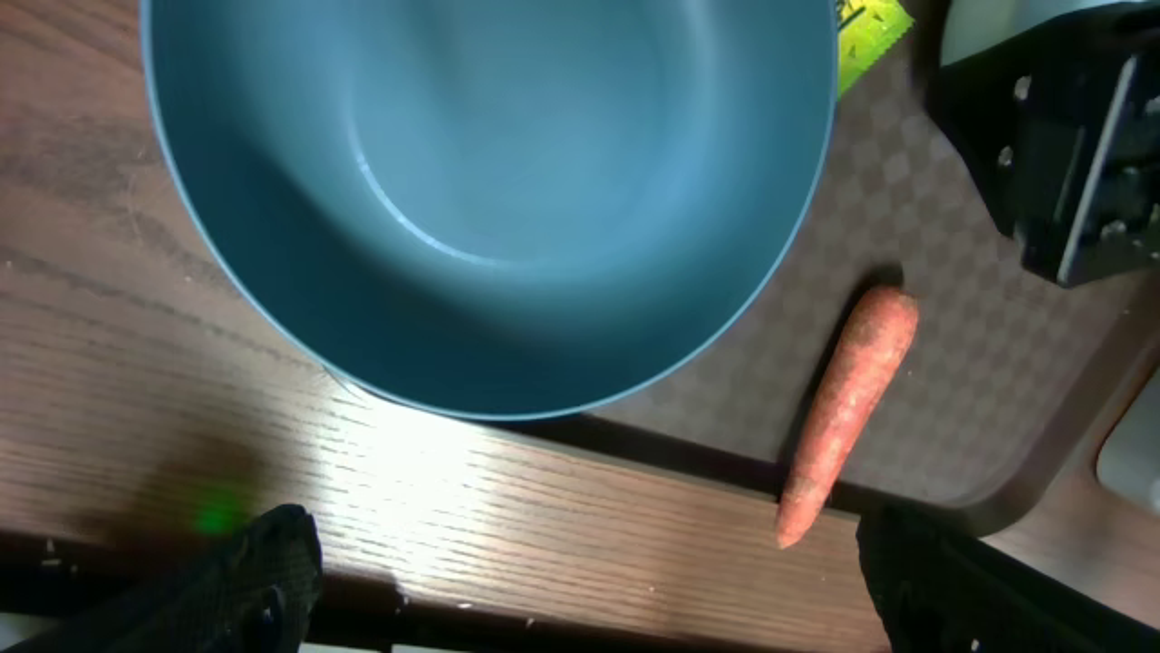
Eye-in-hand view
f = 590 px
<question>Estimate how far the yellow-green snack packet located at column 867, row 26 lies from the carrot located at column 876, row 338 in the physical scene. Roughly is fine.</question>
<answer>approx. 128 mm</answer>
